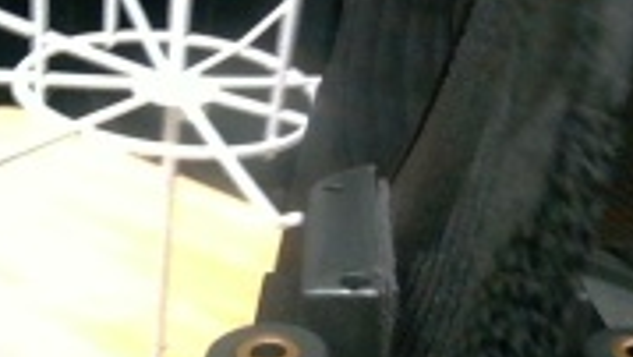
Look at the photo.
Query: In this picture, how far from the camera is point 270,263, in centimeters? Tell me briefly.
Result: Depth: 55.3 centimetres.
Query: At what distance from the camera does point 104,302 appear, in centimeters? Tell me briefly.
Result: About 48.2 centimetres from the camera.
Query: How far away does point 68,150 sit from the point where this was shot, in centimeters? Tell me briefly.
Result: Maybe 66.4 centimetres.
Query: Determine whether point 33,196 or point 1,277 is closer to the camera. Tell me briefly.
Result: Point 1,277, by the look of it.
